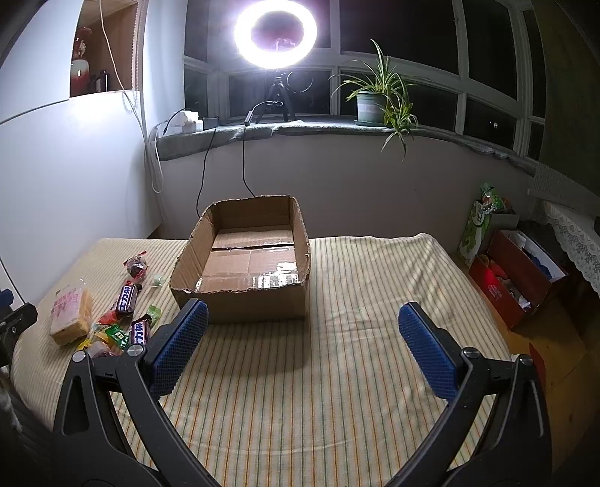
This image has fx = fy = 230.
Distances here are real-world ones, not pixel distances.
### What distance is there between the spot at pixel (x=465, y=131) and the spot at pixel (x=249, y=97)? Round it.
147 cm

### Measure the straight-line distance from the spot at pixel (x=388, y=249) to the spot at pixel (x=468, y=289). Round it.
16 cm

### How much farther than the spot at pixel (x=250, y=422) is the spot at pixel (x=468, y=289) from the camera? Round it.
13 cm

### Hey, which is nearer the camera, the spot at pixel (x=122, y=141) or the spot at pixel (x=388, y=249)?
The spot at pixel (x=388, y=249)

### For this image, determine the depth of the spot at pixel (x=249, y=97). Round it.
124 cm

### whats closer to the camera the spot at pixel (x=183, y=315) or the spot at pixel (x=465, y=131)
The spot at pixel (x=183, y=315)

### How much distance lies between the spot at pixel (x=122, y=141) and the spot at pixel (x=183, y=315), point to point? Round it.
73 cm

